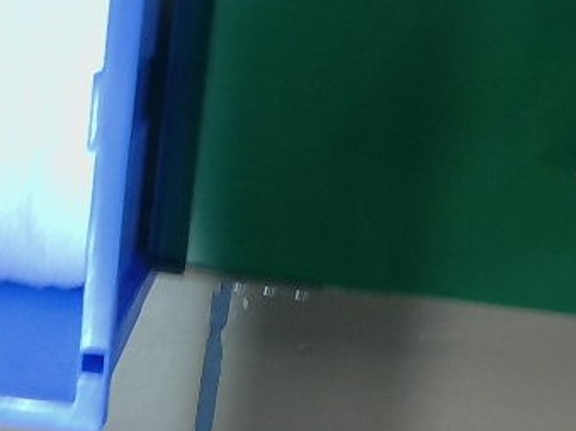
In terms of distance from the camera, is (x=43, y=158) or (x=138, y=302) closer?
(x=138, y=302)

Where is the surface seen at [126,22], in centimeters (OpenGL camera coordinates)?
(-5.5, 6.5, -26.4)

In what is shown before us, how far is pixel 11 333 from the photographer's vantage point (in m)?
0.350

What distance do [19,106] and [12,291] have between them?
0.301 feet

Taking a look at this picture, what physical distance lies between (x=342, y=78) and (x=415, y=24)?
0.039 m

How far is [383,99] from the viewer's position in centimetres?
34.1

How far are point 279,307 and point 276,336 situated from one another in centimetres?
1.7

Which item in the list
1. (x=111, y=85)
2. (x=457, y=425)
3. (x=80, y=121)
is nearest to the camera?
(x=111, y=85)

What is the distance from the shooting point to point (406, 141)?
1.135ft

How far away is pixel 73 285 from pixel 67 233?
0.090ft

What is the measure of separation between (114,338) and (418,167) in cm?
14.9

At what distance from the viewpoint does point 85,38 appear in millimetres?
369

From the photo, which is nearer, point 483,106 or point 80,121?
point 483,106

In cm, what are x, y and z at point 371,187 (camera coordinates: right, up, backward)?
(3.7, 1.3, -35.0)

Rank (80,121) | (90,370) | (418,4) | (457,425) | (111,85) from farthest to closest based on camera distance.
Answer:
(457,425) → (80,121) → (418,4) → (90,370) → (111,85)

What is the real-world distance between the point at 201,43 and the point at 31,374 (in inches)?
6.03

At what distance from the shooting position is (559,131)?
346 mm

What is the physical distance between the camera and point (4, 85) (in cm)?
37.2

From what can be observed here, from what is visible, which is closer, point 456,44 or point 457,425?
point 456,44

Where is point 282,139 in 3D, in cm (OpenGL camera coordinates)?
(-0.2, 3.3, -34.3)

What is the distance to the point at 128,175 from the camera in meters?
0.284

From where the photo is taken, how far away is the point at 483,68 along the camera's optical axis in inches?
13.35

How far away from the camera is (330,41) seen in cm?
33.5
